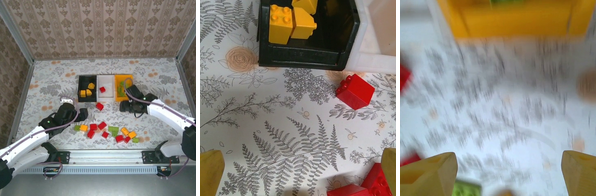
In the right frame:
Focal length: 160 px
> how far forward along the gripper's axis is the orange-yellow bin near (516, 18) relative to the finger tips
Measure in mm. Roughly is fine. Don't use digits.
eighty-two millimetres
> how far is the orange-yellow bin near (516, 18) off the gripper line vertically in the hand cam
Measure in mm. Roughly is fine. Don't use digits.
seventy-six millimetres up
